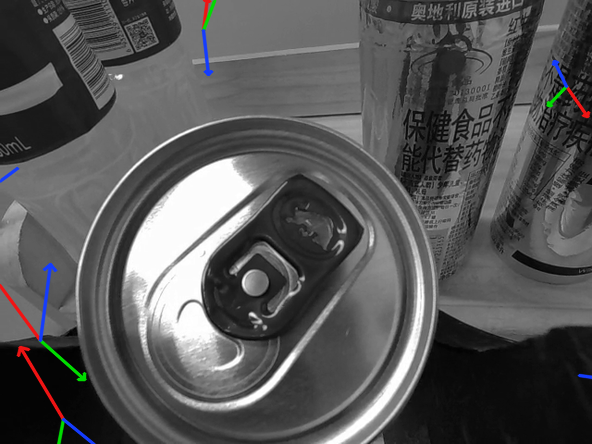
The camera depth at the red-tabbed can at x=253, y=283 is 2.6 in.
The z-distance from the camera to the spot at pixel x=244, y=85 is 11.5 in.
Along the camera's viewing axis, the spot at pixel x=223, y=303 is 2.5 in out.
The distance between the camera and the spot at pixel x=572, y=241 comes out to 6.0 in.
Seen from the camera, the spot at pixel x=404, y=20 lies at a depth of 3.9 in.
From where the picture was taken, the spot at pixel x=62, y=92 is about 5.8 in away.
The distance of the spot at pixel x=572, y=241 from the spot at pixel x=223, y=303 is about 6.1 in.
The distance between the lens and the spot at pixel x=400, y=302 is 2.6 in.
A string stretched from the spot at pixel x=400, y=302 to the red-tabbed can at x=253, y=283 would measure 1.1 in.
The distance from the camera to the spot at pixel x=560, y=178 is 5.4 in.
